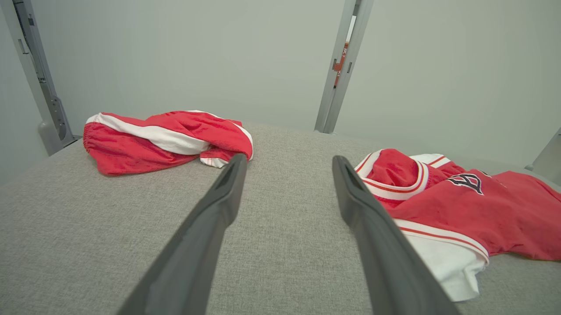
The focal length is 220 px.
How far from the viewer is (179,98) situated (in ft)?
2.517

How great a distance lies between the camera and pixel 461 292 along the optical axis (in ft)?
0.651

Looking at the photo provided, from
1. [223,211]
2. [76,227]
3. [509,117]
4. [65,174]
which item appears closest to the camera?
[223,211]

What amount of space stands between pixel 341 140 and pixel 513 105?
31.96 inches

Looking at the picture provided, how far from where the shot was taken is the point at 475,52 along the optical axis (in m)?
0.674

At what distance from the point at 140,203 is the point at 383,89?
770 millimetres

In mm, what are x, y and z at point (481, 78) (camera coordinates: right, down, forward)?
(702, -251, 715)

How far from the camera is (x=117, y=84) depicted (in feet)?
2.439

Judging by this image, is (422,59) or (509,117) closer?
(422,59)

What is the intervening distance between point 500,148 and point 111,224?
4.166ft

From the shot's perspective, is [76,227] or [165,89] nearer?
[76,227]

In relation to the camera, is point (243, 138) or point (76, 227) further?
point (243, 138)

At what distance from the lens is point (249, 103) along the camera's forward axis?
771mm

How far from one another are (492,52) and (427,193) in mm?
770

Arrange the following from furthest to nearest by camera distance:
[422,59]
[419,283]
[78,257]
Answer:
[422,59] → [78,257] → [419,283]

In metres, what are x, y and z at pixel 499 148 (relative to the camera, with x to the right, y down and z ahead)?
(0.919, -0.007, 0.857)

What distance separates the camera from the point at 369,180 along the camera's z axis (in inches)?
11.09

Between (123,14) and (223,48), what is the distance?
0.318m

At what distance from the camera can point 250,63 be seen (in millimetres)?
705

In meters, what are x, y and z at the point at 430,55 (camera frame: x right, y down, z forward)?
(0.488, -0.311, 0.681)

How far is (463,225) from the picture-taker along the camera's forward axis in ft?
0.807

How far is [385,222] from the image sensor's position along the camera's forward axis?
0.067 metres

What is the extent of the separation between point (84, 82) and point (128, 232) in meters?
0.828
